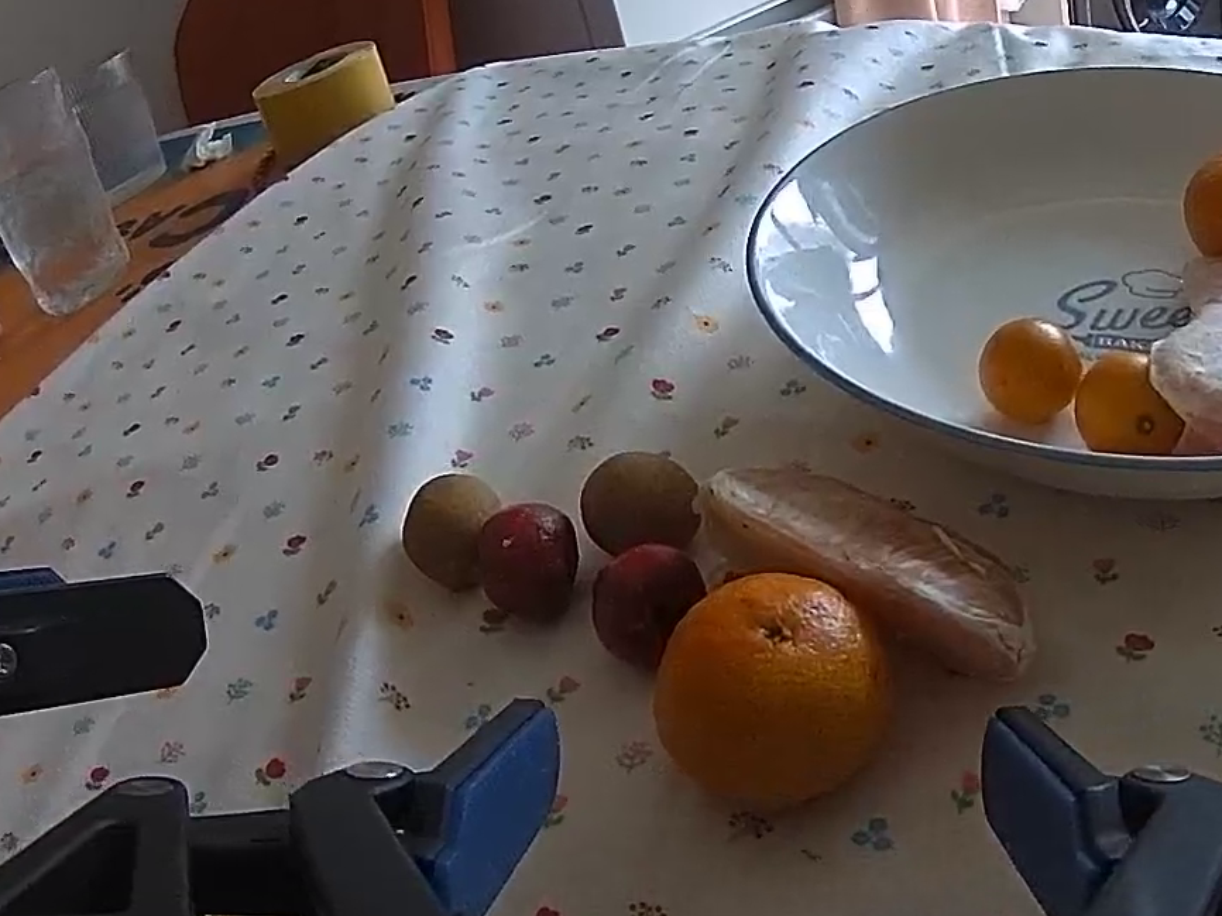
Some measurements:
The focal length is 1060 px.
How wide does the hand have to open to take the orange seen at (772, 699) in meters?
0.041 meters
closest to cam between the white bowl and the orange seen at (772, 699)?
the orange
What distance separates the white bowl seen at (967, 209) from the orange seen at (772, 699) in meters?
0.201 meters
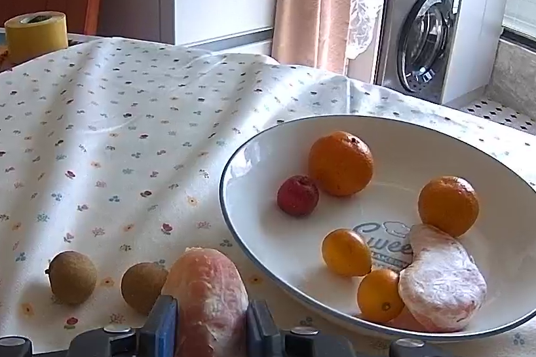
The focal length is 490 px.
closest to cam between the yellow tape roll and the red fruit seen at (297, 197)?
the red fruit
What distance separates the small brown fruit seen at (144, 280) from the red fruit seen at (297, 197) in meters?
0.112 meters
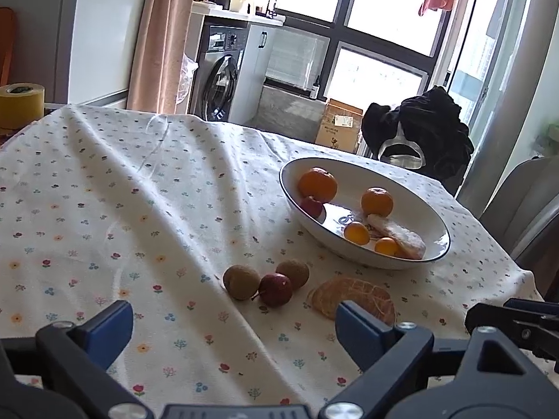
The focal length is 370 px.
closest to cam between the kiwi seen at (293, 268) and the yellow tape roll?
the kiwi
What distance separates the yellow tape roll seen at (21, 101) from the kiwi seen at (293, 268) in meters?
0.434 meters
